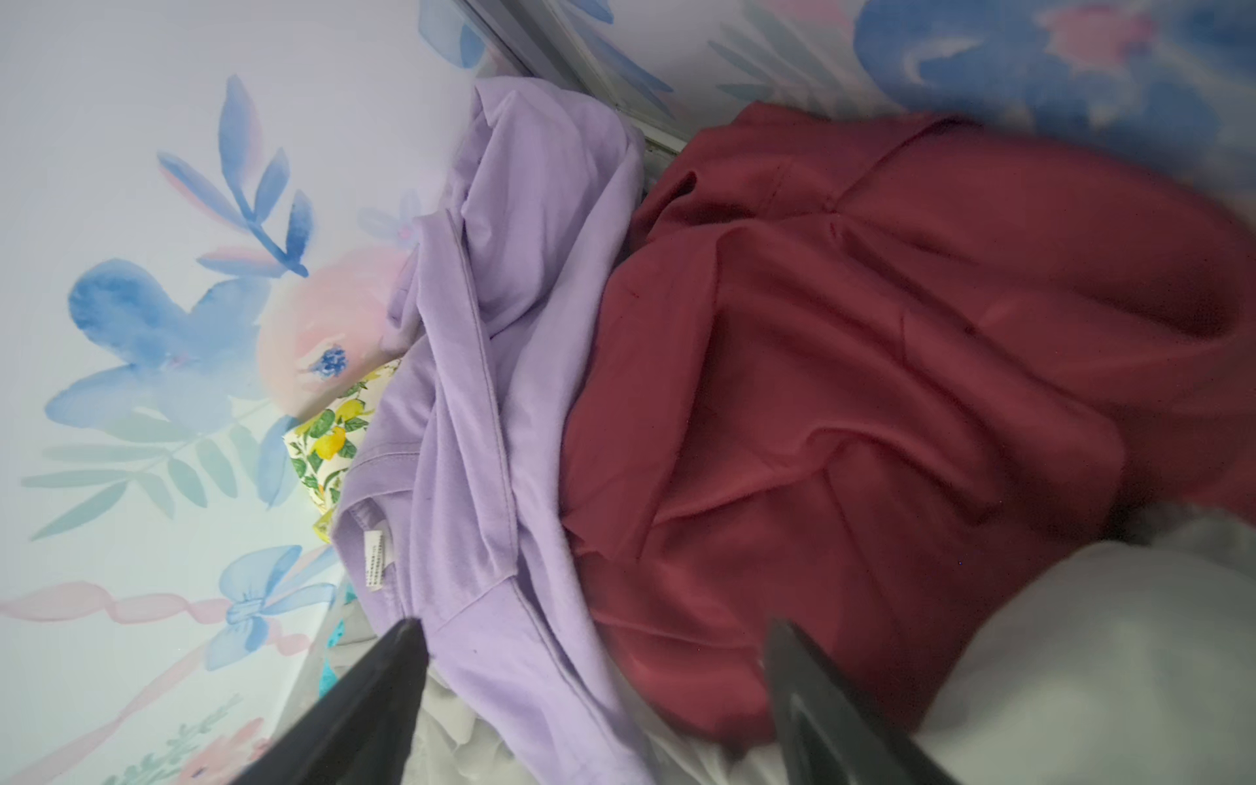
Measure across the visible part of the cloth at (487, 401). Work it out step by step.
True size ≈ 35.3 cm
Edges: (483, 80), (492, 723)
Size in pixels = √((492 - 483)² + (723 - 80)²) = 643 px
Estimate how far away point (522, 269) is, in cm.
25.1
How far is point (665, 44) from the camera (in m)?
0.241
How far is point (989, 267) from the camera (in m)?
0.135
